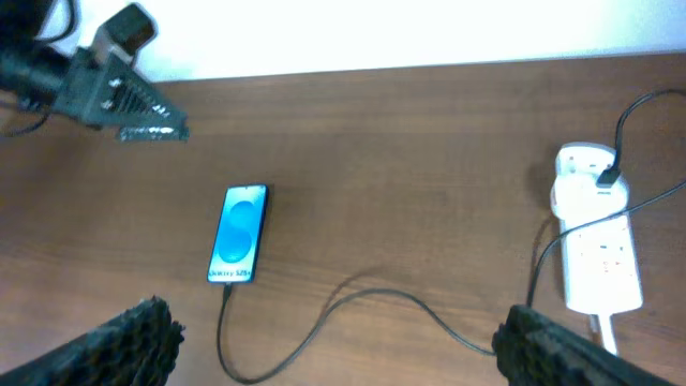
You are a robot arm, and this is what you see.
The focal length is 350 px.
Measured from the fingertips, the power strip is 40.3 cm away.
